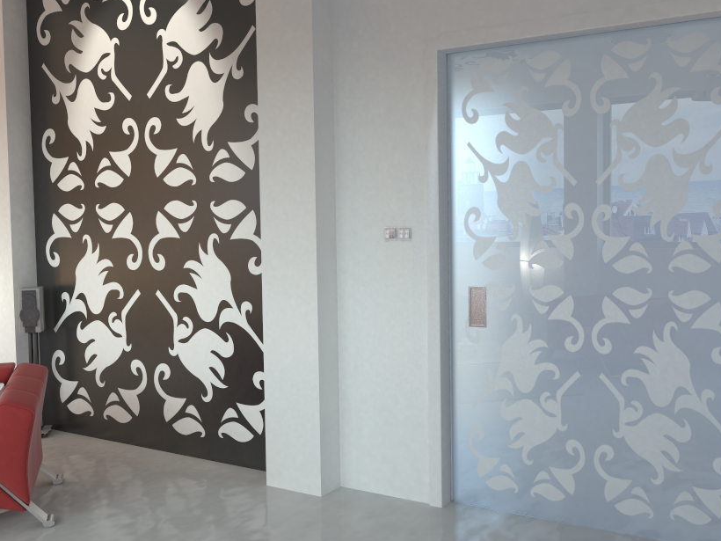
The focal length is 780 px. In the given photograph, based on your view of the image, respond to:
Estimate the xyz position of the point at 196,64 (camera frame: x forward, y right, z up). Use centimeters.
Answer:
(506, -106, 133)

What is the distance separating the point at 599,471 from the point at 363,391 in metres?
1.37

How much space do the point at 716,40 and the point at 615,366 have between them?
159 cm

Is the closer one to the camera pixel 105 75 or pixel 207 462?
pixel 207 462

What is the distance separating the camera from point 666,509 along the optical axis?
12.3ft

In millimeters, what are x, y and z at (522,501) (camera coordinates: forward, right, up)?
(4134, 862, -1228)

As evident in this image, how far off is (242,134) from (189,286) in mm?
1087

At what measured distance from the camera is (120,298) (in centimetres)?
558

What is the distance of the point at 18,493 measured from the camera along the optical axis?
405cm

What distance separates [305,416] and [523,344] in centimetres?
133

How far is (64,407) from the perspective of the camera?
6.00m

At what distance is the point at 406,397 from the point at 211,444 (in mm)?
1557

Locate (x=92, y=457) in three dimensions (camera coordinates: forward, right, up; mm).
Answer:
(5331, -1809, -1266)

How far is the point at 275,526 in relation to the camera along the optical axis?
4068mm

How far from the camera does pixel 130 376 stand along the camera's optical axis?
5.58 m

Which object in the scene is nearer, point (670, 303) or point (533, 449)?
point (670, 303)

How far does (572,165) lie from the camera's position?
153 inches

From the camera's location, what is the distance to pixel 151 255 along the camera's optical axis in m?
5.39

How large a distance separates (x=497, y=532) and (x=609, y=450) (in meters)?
0.70

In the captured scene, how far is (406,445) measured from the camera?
4.39 meters

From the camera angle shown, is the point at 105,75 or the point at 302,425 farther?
the point at 105,75

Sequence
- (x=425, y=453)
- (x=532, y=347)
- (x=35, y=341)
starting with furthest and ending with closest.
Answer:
(x=35, y=341) > (x=425, y=453) > (x=532, y=347)

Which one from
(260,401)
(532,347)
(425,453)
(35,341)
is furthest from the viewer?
(35,341)
